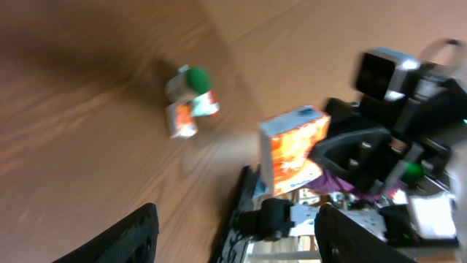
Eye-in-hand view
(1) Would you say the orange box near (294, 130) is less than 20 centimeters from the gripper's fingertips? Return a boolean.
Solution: True
